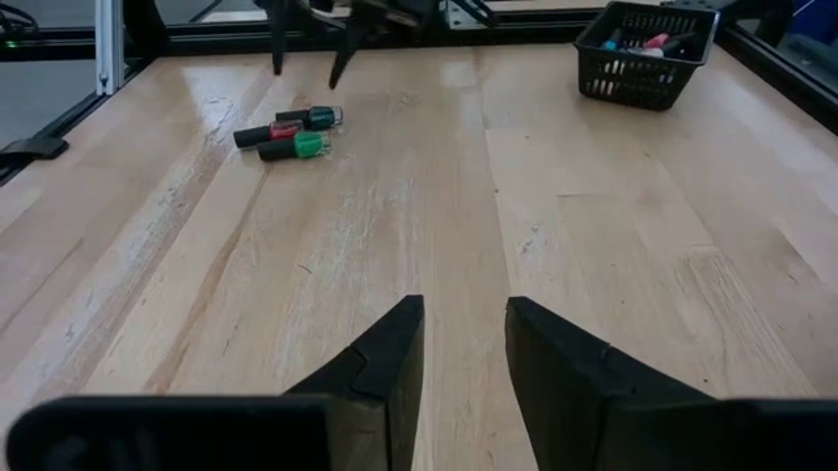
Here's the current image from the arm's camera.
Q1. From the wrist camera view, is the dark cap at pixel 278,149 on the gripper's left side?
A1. yes

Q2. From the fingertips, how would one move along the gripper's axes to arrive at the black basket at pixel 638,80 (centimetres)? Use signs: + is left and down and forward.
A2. (-18.7, -5.6, 31.9)

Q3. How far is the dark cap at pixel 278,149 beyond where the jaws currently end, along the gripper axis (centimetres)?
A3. 27.2

